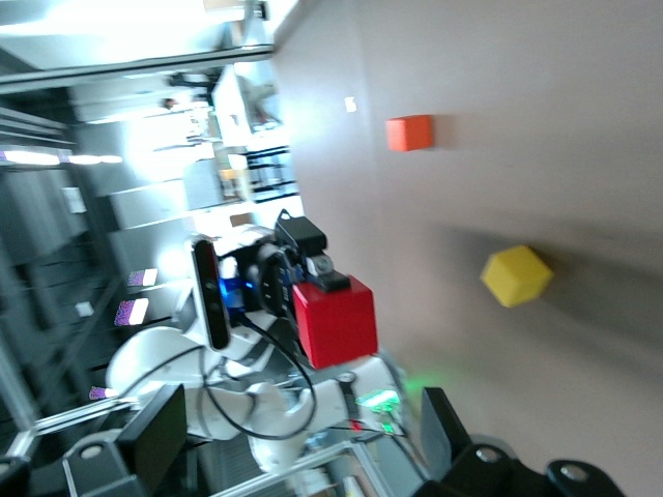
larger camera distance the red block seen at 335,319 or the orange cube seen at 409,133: the orange cube
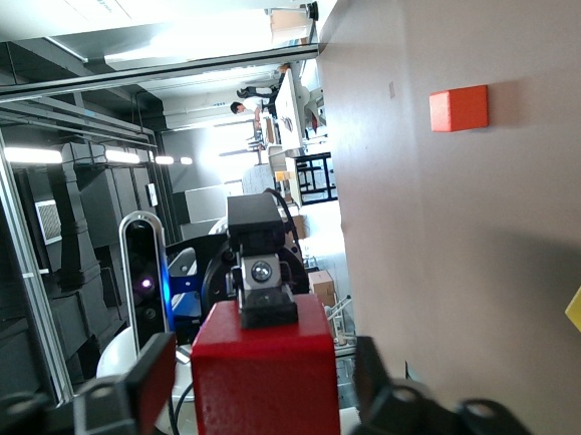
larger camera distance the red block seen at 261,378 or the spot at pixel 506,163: the spot at pixel 506,163
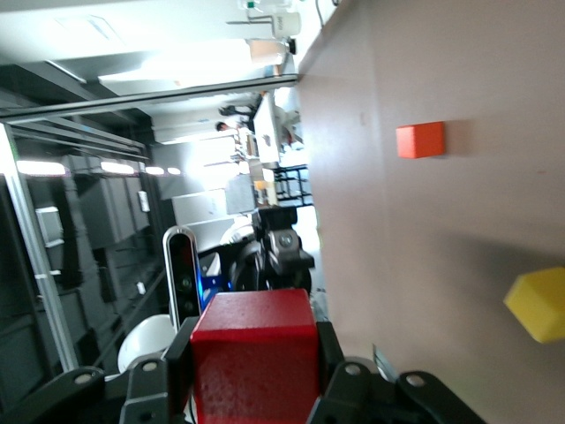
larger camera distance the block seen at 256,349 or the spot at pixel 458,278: the spot at pixel 458,278
